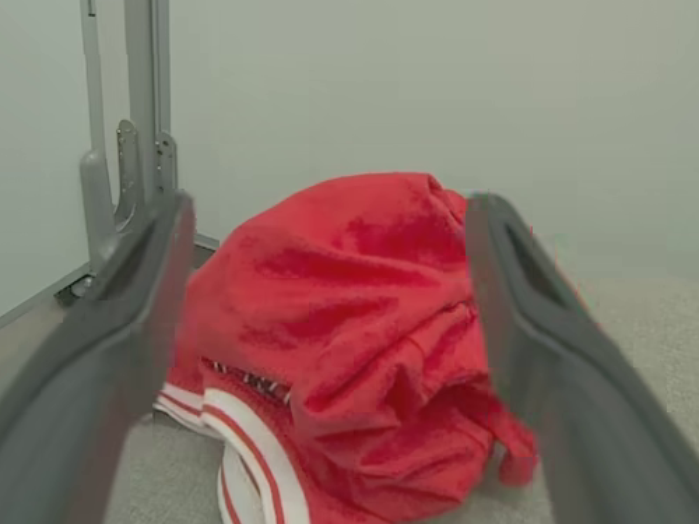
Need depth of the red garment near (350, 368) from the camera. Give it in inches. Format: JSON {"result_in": 10.2}
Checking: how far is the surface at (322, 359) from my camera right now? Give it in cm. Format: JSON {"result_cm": 25.9}
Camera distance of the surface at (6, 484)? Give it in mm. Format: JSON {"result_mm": 62}
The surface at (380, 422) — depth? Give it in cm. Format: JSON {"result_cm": 26.4}
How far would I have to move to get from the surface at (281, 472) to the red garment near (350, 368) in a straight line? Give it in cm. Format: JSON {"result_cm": 5.9}
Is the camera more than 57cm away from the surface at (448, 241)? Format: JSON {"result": false}
